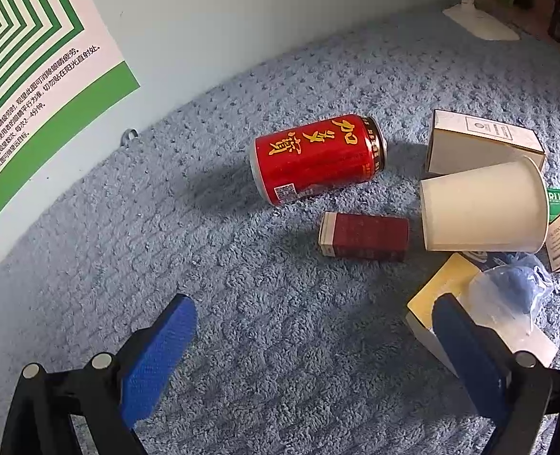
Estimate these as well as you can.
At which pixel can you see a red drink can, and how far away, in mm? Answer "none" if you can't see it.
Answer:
x=318, y=158, 232 mm
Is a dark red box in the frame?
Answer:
yes
